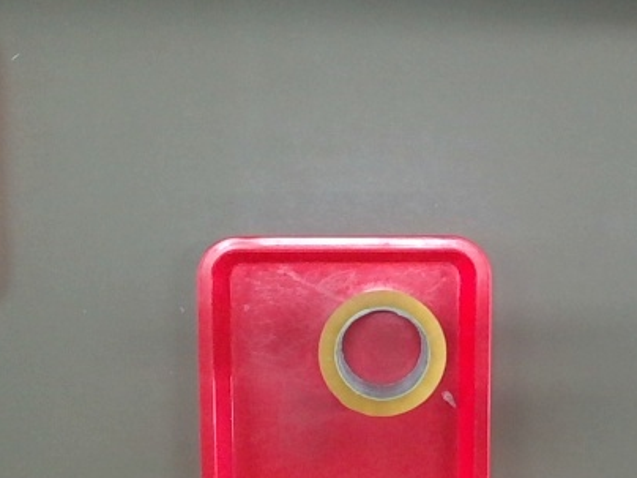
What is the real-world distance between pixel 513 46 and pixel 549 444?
38.2 centimetres

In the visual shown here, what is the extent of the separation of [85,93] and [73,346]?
239 mm

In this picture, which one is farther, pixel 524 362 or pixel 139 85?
pixel 139 85

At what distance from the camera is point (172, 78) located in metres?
0.601

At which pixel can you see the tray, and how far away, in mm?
[223, 433], 572 mm

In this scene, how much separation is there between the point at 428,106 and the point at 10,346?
1.510ft

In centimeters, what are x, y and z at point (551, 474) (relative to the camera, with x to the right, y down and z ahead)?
(22.7, 22.9, 55.9)

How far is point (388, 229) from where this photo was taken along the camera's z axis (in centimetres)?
57.9

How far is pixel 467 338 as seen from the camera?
0.556 meters

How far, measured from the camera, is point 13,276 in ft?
2.000

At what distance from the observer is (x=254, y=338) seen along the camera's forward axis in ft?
1.922

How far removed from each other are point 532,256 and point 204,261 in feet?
1.002

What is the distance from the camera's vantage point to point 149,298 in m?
0.598

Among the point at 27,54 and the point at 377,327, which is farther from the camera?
the point at 27,54

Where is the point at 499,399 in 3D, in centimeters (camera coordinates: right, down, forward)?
(17.4, 15.5, 56.5)

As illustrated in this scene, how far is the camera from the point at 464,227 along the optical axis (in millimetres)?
573

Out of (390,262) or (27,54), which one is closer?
(390,262)

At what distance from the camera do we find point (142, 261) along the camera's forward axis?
59.9 cm
